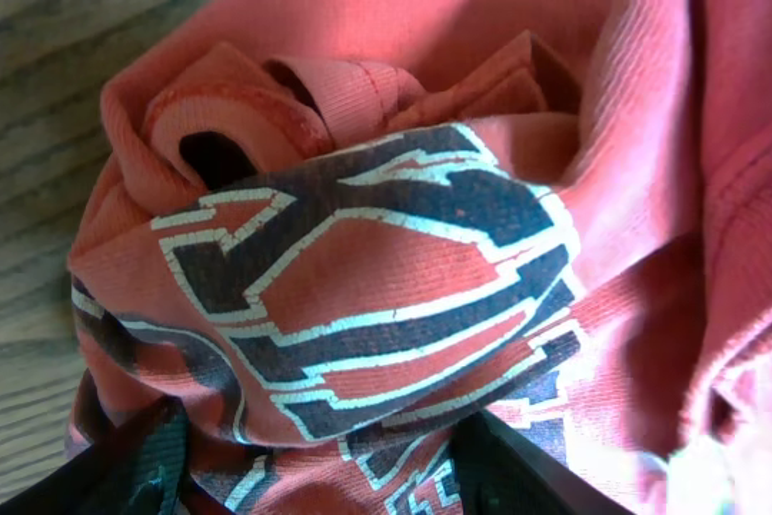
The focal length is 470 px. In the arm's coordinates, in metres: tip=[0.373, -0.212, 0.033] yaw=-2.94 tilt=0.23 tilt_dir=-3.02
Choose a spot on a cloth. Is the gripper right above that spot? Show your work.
Cloth: at (398, 245)
Spot straight below the gripper: (320, 422)
Gap right in the picture ≈ 0.006 m
Gap up in the picture ≈ 0.047 m
Picture right, in the arm's axes = (cos(yaw), sin(yaw)) = (cos(-2.94), sin(-2.94)) = (-0.980, -0.200)
Picture up, in the arm's axes = (-sin(yaw), cos(yaw)) = (0.200, -0.980)
Move = gap right × picture right + gap up × picture up = 0.006 × (-0.980, -0.200) + 0.047 × (0.200, -0.980) = (0.004, -0.047) m
Goal = tip + move = (0.373, -0.212) + (0.004, -0.047) = (0.377, -0.259) m
Length of the move = √(0.004² + (-0.047)²) = 0.047 m
Lined up (within 0.02 m)? 0.047 ≥ 0.02, so no
